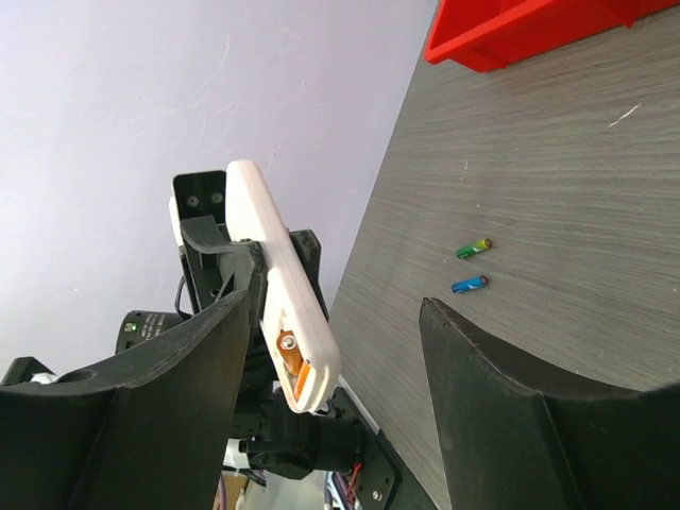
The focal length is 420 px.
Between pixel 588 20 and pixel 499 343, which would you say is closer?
pixel 499 343

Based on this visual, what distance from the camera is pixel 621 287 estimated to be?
285mm

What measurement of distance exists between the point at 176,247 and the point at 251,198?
540 millimetres

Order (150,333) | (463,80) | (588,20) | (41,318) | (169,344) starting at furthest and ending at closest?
(41,318) → (463,80) → (588,20) → (150,333) → (169,344)

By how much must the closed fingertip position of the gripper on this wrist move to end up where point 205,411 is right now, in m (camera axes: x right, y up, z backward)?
(-0.031, -0.021, 0.046)

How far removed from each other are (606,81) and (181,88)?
22.45 inches

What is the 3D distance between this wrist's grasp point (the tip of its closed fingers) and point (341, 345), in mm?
527

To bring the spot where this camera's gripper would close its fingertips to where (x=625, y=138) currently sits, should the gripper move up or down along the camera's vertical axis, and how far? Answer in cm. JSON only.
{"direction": "up", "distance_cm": 10.6}

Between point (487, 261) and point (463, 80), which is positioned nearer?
point (487, 261)

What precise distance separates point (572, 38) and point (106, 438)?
1.521 ft

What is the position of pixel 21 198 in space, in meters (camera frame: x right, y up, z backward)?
(-0.473, 0.084, -0.609)

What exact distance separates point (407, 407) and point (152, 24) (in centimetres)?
64.2

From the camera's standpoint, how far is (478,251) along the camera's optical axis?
422 millimetres

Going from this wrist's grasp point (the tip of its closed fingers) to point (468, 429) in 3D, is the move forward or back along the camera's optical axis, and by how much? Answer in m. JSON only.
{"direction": "back", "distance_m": 0.055}

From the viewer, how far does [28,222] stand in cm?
61.9

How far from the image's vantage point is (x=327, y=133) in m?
0.73

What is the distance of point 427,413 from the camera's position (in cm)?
42.9

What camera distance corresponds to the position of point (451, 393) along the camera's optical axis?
0.11 meters

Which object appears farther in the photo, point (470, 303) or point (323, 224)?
point (323, 224)

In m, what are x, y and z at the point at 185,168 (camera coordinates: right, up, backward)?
(-0.253, 0.139, -0.671)

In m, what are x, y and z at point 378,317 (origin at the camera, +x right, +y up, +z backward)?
(0.051, -0.086, -0.577)

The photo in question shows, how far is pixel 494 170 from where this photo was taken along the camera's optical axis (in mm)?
441

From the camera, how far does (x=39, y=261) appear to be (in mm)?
636

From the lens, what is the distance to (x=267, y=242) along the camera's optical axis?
188mm

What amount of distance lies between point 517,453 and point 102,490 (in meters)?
0.07

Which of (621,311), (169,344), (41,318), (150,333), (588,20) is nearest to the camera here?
(169,344)

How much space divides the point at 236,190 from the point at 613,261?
0.27m
